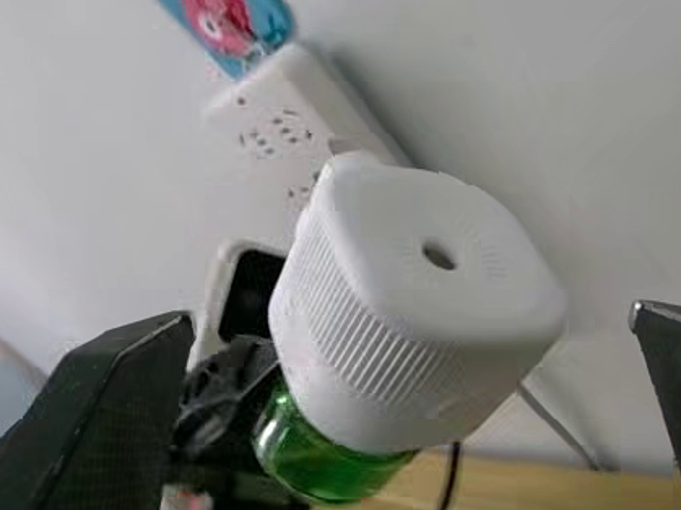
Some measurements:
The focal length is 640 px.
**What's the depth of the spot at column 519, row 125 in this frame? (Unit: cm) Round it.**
Roughly 30 cm.

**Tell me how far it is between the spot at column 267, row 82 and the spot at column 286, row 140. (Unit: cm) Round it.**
It comes to 4 cm.

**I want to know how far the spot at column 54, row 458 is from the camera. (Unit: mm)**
Maybe 63 mm.

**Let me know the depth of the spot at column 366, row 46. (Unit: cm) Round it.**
31 cm, roughly.

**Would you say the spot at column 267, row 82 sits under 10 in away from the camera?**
No.

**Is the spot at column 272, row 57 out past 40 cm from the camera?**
No.

